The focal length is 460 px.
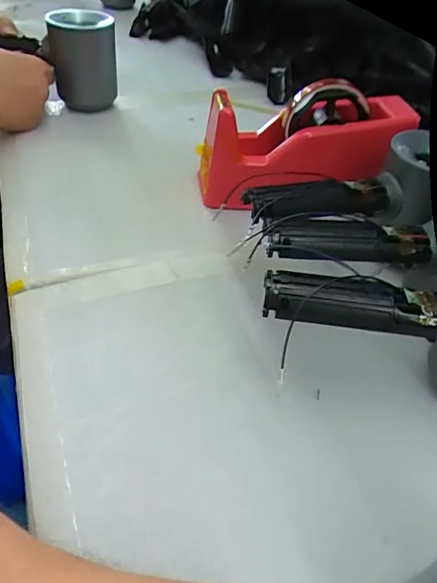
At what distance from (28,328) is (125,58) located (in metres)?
0.53

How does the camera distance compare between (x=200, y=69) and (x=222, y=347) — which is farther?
(x=200, y=69)

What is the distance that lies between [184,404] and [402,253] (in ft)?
0.59

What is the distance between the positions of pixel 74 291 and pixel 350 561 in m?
0.26

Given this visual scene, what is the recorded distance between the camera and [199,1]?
2.686 ft

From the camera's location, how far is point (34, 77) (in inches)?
19.98

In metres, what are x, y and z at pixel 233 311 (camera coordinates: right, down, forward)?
(0.012, 0.015, 0.360)

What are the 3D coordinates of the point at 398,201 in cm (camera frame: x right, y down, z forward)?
(14.4, -7.2, 37.2)

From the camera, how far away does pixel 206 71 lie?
0.71m

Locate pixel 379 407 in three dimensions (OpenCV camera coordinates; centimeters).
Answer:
(10.7, 7.7, 30.9)

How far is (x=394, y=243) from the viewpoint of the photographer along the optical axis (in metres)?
0.32

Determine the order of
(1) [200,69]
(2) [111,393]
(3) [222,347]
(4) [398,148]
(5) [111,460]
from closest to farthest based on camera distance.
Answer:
(5) [111,460], (2) [111,393], (3) [222,347], (4) [398,148], (1) [200,69]

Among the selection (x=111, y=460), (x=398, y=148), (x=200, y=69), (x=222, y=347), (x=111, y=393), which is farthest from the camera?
(x=200, y=69)

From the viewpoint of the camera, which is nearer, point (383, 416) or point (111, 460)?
point (111, 460)

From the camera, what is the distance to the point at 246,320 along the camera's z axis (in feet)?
1.16

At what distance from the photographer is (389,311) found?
0.27 m

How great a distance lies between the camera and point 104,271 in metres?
0.38

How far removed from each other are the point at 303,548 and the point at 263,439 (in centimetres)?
6.4

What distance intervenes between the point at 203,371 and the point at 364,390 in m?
0.11

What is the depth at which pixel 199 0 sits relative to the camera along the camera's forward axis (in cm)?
81.9

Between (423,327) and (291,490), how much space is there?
0.12 m

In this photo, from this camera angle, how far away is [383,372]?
323mm

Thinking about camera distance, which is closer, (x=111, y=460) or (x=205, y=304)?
(x=111, y=460)
